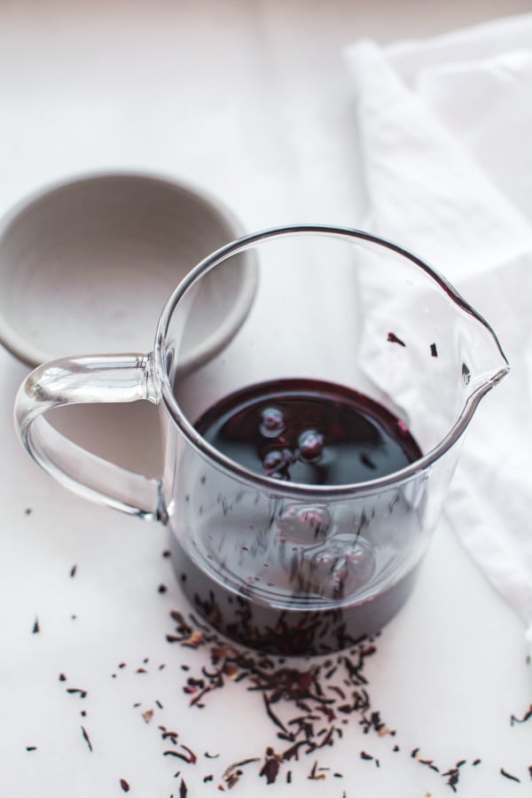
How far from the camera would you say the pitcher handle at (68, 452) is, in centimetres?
Close to 46.7 cm.
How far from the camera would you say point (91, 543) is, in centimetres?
Close to 49.9 cm.
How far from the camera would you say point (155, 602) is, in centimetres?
Close to 48.9 cm.
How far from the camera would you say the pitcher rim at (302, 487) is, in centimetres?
Close to 39.7 cm.
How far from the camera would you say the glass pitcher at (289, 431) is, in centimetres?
Close to 47.5 cm.
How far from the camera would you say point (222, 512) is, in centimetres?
Close to 44.2 cm.
